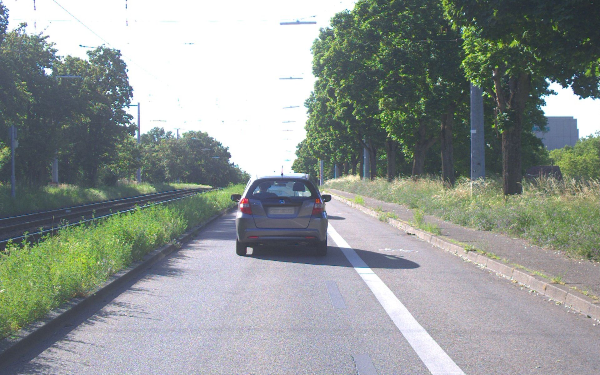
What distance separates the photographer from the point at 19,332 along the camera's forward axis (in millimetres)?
9086

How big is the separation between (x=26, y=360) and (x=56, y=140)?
7053 centimetres

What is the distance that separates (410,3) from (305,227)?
2253 cm

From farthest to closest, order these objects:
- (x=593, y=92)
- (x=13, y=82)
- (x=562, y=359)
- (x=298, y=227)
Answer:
1. (x=13, y=82)
2. (x=593, y=92)
3. (x=298, y=227)
4. (x=562, y=359)

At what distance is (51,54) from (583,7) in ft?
214

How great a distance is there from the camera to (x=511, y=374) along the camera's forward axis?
27.0 feet

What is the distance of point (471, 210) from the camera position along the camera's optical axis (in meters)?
28.2

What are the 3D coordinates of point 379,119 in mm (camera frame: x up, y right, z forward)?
(3814, 4899, 64060)

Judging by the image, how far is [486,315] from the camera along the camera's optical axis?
1174cm

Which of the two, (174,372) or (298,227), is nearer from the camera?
(174,372)

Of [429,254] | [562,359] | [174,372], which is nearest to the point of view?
[174,372]

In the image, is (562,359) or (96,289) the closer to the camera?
(562,359)

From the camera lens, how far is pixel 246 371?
8253 mm

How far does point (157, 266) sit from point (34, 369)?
28.2 feet

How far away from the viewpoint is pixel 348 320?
36.2 feet

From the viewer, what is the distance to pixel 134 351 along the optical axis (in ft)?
29.5

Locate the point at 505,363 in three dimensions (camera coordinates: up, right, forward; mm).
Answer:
(-1465, 1701, 8779)

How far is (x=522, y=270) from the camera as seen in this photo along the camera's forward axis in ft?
52.2

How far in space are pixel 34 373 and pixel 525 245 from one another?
546 inches

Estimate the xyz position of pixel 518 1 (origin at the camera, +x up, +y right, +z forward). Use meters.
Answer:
(2.91, 3.55, 17.21)

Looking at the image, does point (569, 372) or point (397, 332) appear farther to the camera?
point (397, 332)

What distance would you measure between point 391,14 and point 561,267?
2635cm

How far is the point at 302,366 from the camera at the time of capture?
8499 mm
